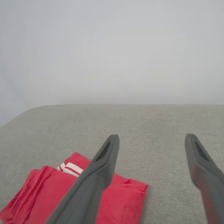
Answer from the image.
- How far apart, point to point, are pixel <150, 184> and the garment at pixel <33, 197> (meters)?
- My estimate is 0.193 m.
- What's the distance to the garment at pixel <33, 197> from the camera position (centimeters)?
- Somewhere near 29.6 cm.
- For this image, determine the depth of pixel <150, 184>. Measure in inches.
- Maybe 10.7 in.
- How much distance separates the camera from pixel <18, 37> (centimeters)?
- 78.3 cm.
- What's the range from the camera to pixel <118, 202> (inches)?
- Roughly 9.2 in from the viewpoint.
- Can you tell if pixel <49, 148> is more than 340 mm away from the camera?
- Yes
